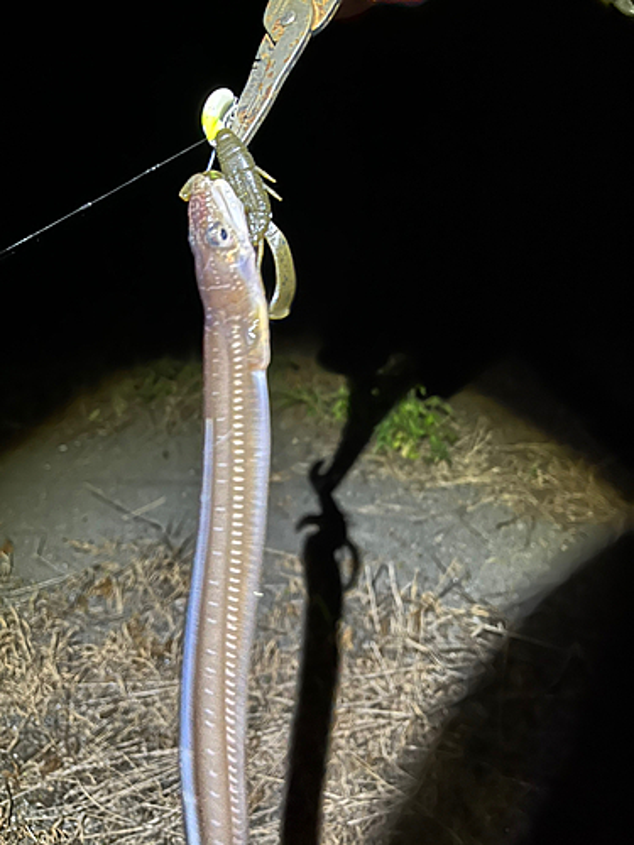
<question>how long is the thing, the fishing lure</question>
<answer>6.5 cm</answer>
